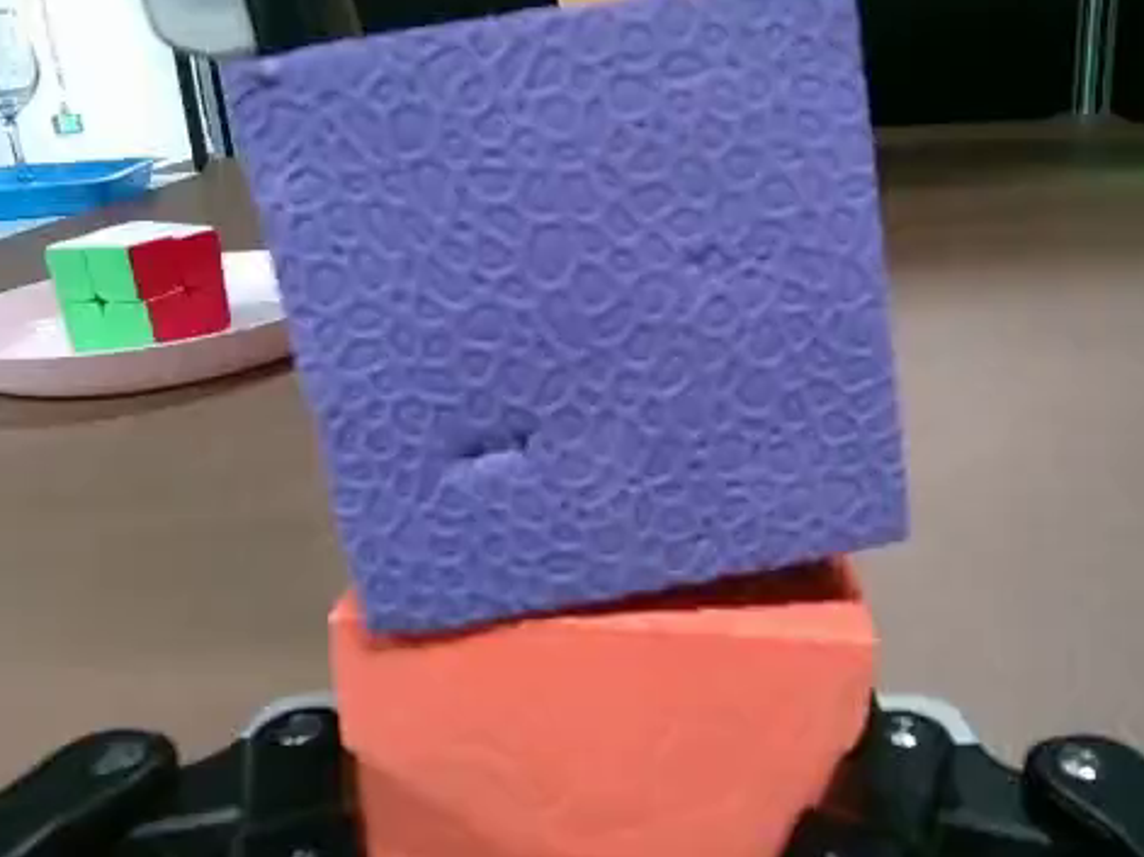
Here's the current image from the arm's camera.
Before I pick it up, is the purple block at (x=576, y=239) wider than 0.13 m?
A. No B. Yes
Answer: A.
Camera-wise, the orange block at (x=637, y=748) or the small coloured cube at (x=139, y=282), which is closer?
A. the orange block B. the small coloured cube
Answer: A.
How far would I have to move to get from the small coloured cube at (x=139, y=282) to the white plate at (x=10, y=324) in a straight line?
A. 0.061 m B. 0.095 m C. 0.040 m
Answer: B.
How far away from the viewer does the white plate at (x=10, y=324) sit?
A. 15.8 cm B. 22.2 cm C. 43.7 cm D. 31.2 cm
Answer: C.
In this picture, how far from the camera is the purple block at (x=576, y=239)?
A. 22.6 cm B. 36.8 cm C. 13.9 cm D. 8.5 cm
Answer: D.
